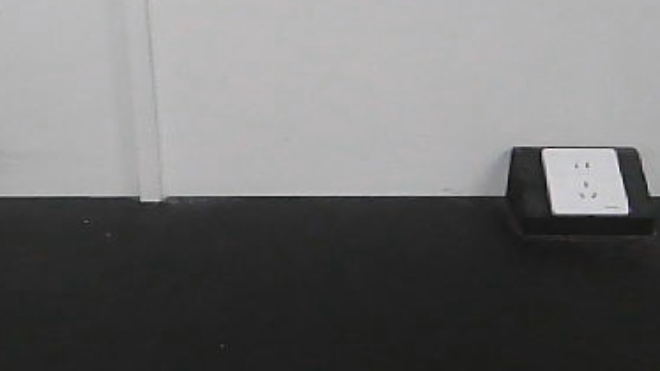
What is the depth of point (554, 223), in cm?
98.5
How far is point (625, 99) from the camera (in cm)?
102.0
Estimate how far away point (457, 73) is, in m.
1.001
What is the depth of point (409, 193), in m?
1.063
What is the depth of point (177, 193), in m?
1.069
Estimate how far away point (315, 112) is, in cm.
102.8
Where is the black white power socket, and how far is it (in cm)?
(549, 189), 98.9 cm
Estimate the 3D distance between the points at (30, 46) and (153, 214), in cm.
23.9
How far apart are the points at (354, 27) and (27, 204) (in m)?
0.446
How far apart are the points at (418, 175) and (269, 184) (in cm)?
18.2
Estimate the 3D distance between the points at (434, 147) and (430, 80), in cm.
8.5
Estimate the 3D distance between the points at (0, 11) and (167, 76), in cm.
19.8
